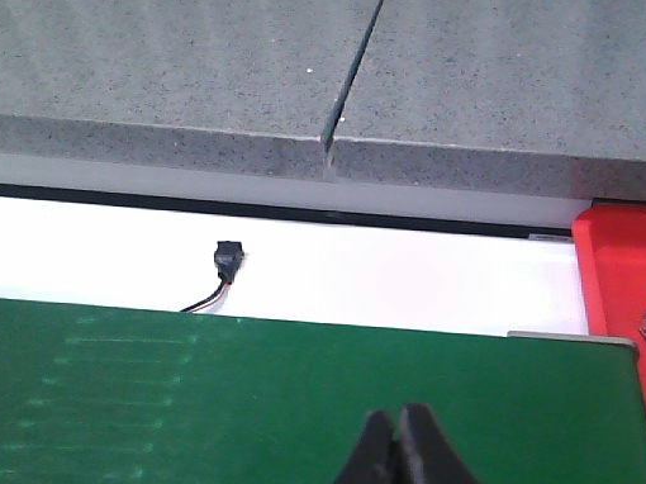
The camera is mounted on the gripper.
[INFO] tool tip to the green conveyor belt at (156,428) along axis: 0.194 meters
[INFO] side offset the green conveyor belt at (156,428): left by 0.133 meters
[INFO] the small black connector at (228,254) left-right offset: left by 0.142 meters
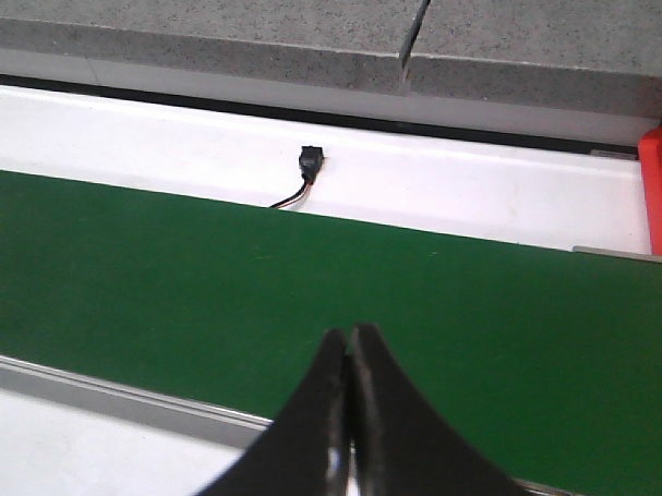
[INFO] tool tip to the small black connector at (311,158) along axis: 0.394 meters
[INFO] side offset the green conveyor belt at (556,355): right by 0.115 meters
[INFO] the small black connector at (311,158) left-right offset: left by 0.038 meters
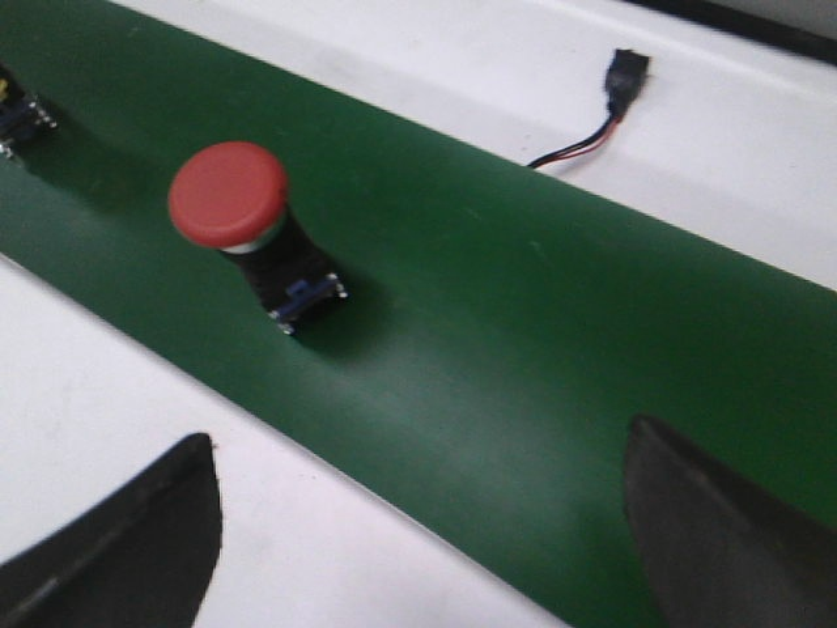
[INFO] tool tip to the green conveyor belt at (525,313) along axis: 0.134 meters
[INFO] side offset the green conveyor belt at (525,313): right by 0.039 meters
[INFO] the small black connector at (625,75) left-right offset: right by 0.110 meters
